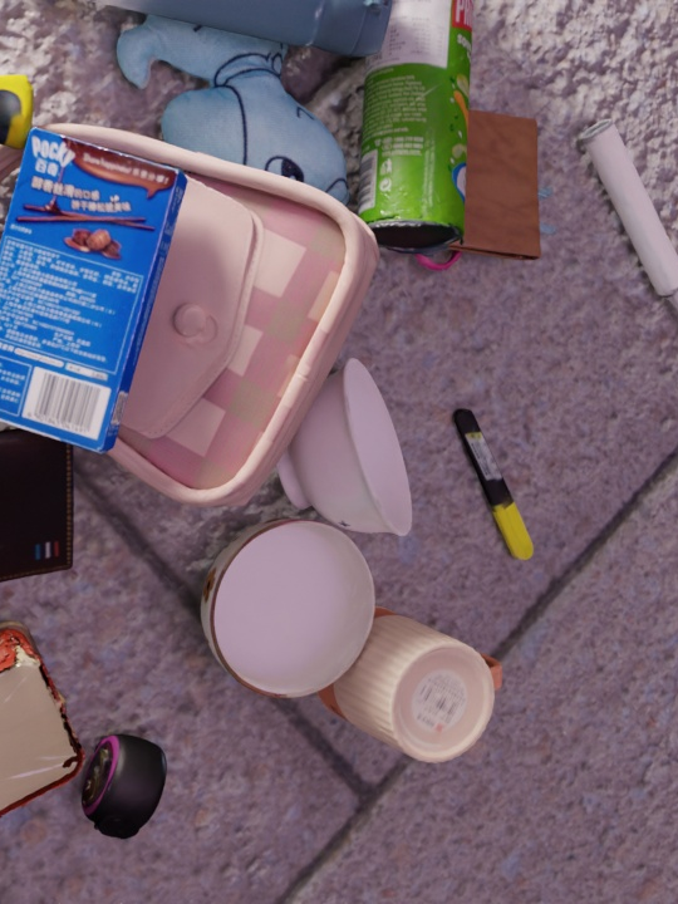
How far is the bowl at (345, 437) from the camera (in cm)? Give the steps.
Opposite edges: (354, 358), (354, 532)
True size ~ 11.2 cm
Size in pixels = 532 - 358 = 174 px
Focal length ~ 1150 px
Distance from the camera = focal length * true size / size in pixels = 1150 * 11.2 / 174 = 74.0 cm
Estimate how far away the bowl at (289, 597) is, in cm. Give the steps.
Opposite edges: (288, 519), (288, 697)
True size ~ 11.5 cm
Size in pixels = 697 - 519 = 178 px
Distance from the camera = focal length * true size / size in pixels = 1150 * 11.5 / 178 = 74.3 cm
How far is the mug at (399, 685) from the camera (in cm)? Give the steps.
Opposite edges: (356, 659), (485, 730)
True size ~ 9.8 cm
Size in pixels = sqrt((485 - 356)**2 + (730 - 659)**2) = 147 px
Distance from the camera = focal length * true size / size in pixels = 1150 * 9.8 / 147 = 76.7 cm
